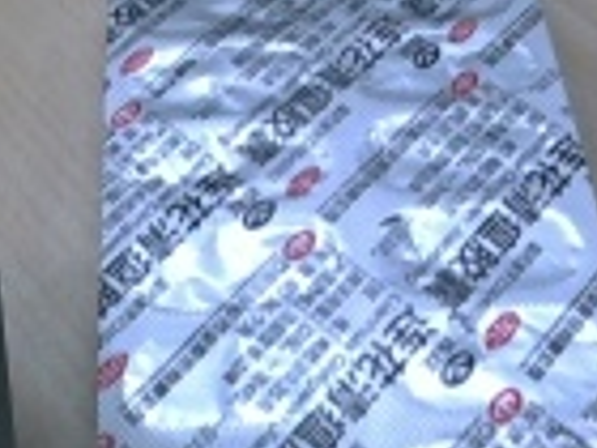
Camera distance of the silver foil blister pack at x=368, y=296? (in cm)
10.6 centimetres

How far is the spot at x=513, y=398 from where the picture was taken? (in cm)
10.1 centimetres

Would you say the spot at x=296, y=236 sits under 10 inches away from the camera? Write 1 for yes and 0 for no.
1

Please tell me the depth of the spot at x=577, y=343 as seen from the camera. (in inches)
4.1 inches

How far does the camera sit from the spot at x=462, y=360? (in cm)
10.3 centimetres

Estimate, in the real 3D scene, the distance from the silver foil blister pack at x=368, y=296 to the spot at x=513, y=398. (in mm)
20 millimetres

